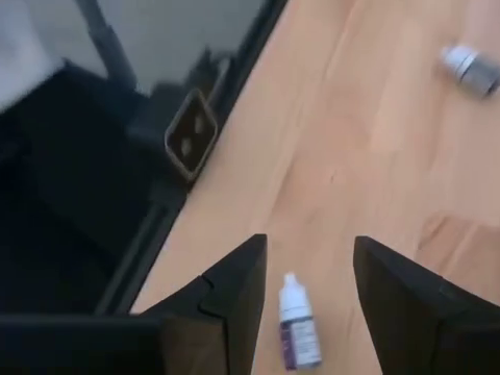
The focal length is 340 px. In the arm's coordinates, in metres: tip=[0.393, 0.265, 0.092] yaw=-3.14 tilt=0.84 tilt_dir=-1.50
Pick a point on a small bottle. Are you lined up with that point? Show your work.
Small bottle: at (297, 328)
Going straight down, the gripper lands at: (317, 298)
Offset right in the image ≈ -0.011 m
Offset up in the image ≈ -0.018 m
Image right, in the arm's axes = (cos(yaw), sin(yaw)) = (cos(-3.14), sin(-3.14)) = (-1.000, -0.002)
Image up, in the arm's axes = (-sin(yaw), cos(yaw)) = (0.002, -1.000)
Move = offset right × image right + offset up × image up = -0.011 × (-1.000, -0.002) + (-0.018) × (0.002, -1.000) = (0.011, 0.018) m
Goal = tip + move = (0.393, 0.265) + (0.011, 0.018) = (0.404, 0.283) m
Distance to move = √(0.011² + 0.018²) = 0.021 m
Lined up (within 0.02 m)? 0.021 ≥ 0.02, so no
